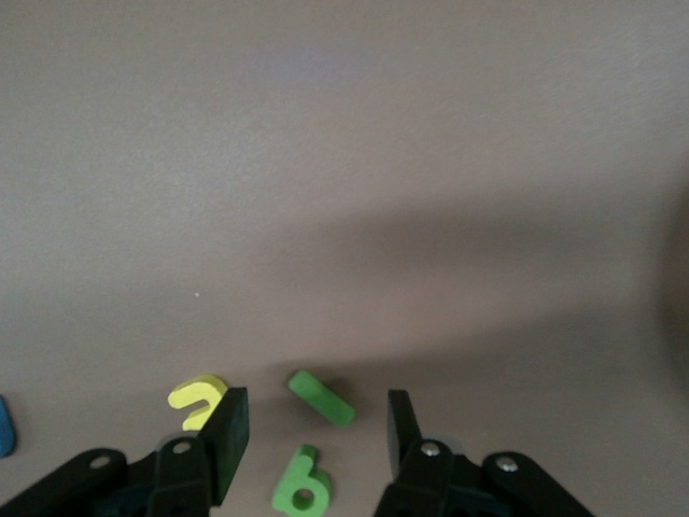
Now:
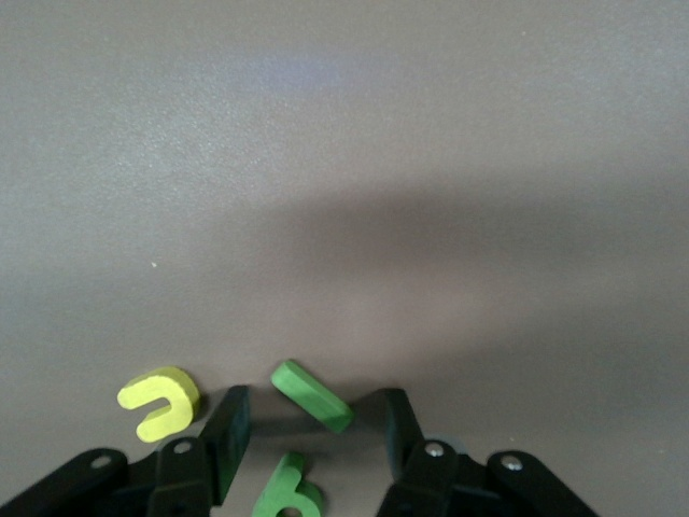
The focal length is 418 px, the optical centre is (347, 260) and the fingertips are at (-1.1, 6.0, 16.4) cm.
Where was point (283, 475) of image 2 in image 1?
[298, 462]
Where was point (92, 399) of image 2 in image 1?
[146, 400]
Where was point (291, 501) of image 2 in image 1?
[304, 483]
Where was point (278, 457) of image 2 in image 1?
[294, 446]
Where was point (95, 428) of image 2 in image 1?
[150, 423]
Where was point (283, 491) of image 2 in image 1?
[298, 475]
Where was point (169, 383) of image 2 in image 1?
[209, 388]
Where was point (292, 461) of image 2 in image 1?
[305, 450]
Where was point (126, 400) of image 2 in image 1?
[174, 401]
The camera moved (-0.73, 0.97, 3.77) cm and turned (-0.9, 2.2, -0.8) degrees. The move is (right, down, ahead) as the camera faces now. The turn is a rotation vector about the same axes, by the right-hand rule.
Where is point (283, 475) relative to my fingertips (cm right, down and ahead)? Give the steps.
Same point in image 1: (298, 462)
Lens distortion: small
Corrected for the turn = (298, 462) rotated by (0.9, -2.2, 0.8) degrees = (279, 454)
Parallax in y = 454 − 475 = -21 px
Pixels from centre = 454 − 260 = 194 px
Depth = (focal length × move down − pixels from centre × move ahead) ÷ parallax = (418 × 0.97 − 194 × 3.77) ÷ (-21) = (405.46 − 731.38) ÷ (-21) = -325.92 ÷ (-21) = 15.5 cm
Right of the camera = (x − centre x) × depth ÷ focal length = (283 − 347) × 15.5 ÷ 418 = -2.4 cm
Down from the camera = (y − centre y) × depth ÷ focal length = (475 − 260) × 15.5 ÷ 418 = 8.0 cm
Offset = (right, down, depth) − fingertips = (-2.4, 8.0, 15.5) − (-1.1, 6.0, 16.4) = (-1.3, 2.0, -0.9) cm
Between the fingers? no
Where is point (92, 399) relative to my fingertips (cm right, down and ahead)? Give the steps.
Same point in image 1: (146, 400)
Lens distortion: small
Corrected for the turn = (146, 400) rotated by (0.9, -2.2, 0.8) degrees = (125, 392)
Parallax in x = 125 − 92 = 33 px
Pixels from centre = 125 − 347 = -222 px
Depth = (focal length × move right − pixels from centre × move ahead) ÷ parallax = (418 × (-0.73) − (-222) × 3.77) ÷ 33 = (-305.14 − (-836.94)) ÷ 33 = 531.8 ÷ 33 = 16.1 cm
Right of the camera ≈ -10.0 cm
Down from the camera ≈ 5.4 cm
Offset = (right, down, depth) − fingertips = (-10.0, 5.4, 16.1) − (-1.1, 6.0, 16.4) = (-8.9, -0.6, -0.3) cm
Between the fingers? no
